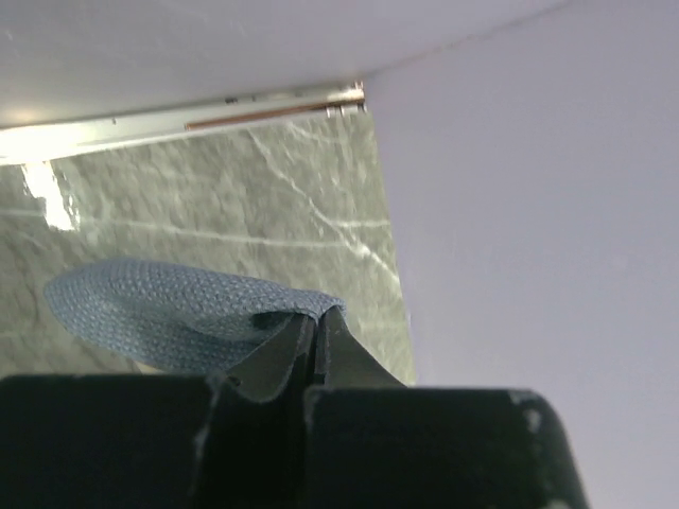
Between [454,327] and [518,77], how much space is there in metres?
0.24

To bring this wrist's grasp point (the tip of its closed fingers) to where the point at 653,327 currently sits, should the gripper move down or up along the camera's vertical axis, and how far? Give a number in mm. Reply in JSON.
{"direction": "down", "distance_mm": 31}

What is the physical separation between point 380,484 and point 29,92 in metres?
0.26

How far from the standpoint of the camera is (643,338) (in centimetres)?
29.1

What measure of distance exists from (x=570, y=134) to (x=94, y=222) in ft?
1.09

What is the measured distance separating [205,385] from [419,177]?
38.7cm

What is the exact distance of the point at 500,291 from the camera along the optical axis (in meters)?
0.37

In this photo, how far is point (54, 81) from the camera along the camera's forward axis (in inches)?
7.91

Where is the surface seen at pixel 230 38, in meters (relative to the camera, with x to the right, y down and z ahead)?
(-0.052, -0.106, 0.199)

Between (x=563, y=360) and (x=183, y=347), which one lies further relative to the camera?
(x=563, y=360)

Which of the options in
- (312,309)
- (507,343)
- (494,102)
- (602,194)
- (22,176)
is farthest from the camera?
(507,343)

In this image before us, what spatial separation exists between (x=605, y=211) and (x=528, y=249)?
0.07m

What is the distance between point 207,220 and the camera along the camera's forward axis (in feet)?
1.06

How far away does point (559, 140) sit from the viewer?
29.6 centimetres

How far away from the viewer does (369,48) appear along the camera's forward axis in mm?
290

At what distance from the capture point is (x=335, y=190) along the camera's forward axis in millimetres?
396

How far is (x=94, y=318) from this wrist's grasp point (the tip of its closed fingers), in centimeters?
8.4

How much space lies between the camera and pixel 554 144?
299 millimetres

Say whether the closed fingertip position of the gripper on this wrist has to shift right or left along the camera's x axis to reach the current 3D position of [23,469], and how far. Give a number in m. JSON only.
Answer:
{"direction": "left", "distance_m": 0.017}

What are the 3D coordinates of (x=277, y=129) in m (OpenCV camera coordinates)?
(-0.052, -0.109, 0.355)

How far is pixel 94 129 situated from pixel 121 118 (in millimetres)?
21

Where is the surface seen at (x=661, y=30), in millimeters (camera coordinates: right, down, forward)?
(186, -130, 236)

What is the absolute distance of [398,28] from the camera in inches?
9.92

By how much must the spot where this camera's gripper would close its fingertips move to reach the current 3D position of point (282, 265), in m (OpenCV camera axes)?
(-0.043, -0.010, 0.218)

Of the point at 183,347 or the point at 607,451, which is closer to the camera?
the point at 183,347

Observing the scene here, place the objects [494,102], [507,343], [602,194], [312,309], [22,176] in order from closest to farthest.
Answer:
[312,309], [22,176], [602,194], [494,102], [507,343]

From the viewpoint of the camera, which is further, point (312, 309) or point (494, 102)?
point (494, 102)
